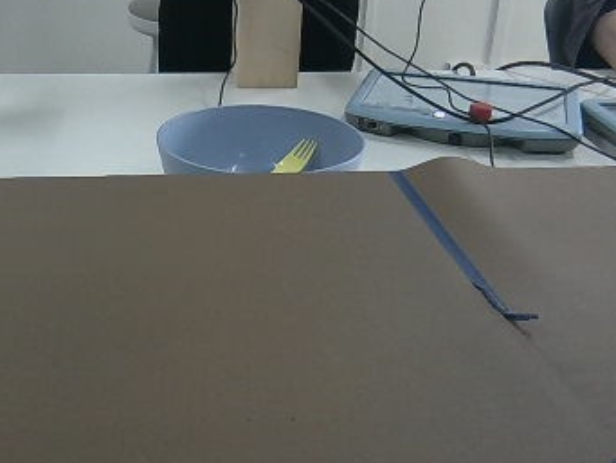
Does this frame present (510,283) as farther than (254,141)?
No

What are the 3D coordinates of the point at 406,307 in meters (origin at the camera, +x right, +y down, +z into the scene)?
(0.059, 0.046, 0.517)

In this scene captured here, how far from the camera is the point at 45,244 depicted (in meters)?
0.56

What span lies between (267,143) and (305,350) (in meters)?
0.43

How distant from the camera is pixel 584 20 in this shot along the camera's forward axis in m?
1.51

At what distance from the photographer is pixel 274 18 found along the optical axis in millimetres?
1226

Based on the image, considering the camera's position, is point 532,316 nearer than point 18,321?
No

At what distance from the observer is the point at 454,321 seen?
0.51m

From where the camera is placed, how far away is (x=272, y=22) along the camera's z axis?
1.23m

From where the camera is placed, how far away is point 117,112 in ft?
3.74

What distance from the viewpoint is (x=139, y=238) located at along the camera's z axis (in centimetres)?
57.4

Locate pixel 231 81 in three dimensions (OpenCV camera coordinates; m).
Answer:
(-0.119, -0.232, 1.294)

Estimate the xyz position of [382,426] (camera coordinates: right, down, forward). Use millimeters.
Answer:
(36, 95, 413)

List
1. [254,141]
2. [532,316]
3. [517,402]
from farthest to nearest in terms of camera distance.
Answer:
[254,141] → [532,316] → [517,402]

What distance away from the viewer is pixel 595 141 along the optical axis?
110.9 cm

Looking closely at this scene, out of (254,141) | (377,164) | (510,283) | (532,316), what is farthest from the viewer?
(377,164)

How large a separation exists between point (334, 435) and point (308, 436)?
0.01m

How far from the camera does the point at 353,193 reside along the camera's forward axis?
670 millimetres

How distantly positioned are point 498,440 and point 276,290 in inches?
6.64

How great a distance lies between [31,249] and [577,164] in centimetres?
71.5

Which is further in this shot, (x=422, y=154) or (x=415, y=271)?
(x=422, y=154)

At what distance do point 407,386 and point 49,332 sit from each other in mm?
200

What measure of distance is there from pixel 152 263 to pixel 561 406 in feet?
0.86
